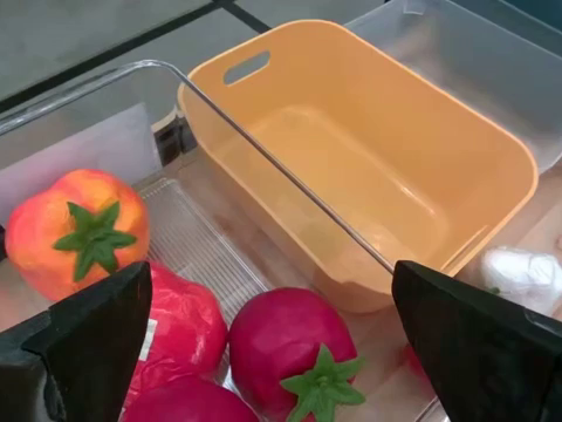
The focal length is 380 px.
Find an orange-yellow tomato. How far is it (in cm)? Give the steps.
Position in the image: (45, 222)
Edge pixels: (12, 261), (141, 198)
Size in the image = √((141 − 12)² + (261 − 198)²) = 144 px
Real size ≈ 7.8 cm
Distance from the camera = focal length × real size ÷ size in the image = 380 × 7.8 ÷ 144 = 20.6 cm
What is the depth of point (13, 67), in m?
1.648
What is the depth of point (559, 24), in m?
0.393
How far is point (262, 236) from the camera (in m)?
0.277
